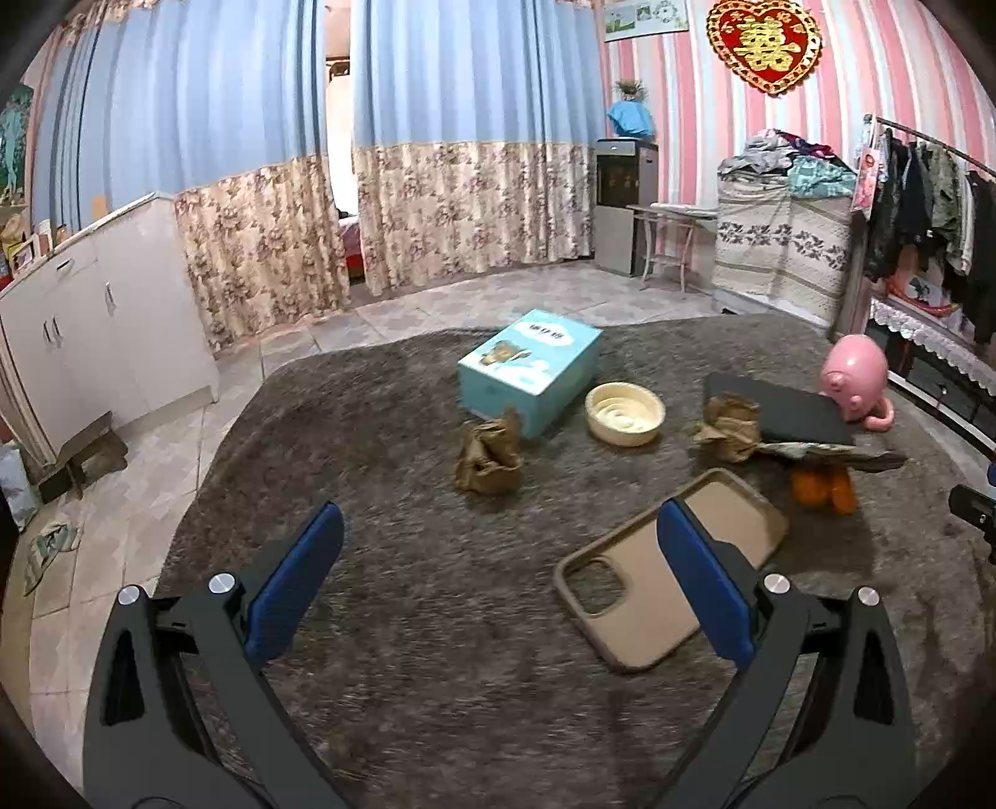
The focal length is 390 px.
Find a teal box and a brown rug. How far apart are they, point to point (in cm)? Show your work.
Teal box: pixel (534, 366), depth: about 27.9 cm
Brown rug: pixel (437, 675), depth: about 13.9 cm
Gap across the image: about 15.8 cm
Depth gap = 27.9 - 13.9 = 14.0 cm
Distance = sqrt(gap across the image^2 + depth gap^2) = sqrt(15.8^2 + 14.0^2) = 21.1 cm
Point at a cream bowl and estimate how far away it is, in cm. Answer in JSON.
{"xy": [624, 414], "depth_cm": 28.7}
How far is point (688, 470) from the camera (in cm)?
24.6
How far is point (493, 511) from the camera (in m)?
0.227
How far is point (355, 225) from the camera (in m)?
2.044
